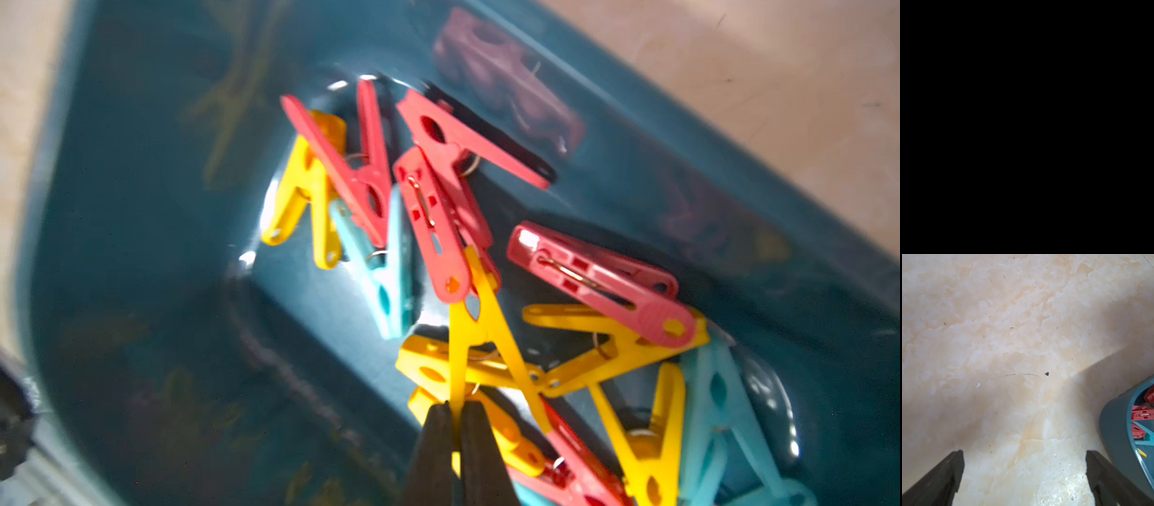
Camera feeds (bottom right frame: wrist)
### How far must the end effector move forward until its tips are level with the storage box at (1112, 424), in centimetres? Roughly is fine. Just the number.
6

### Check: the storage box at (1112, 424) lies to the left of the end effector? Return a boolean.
false

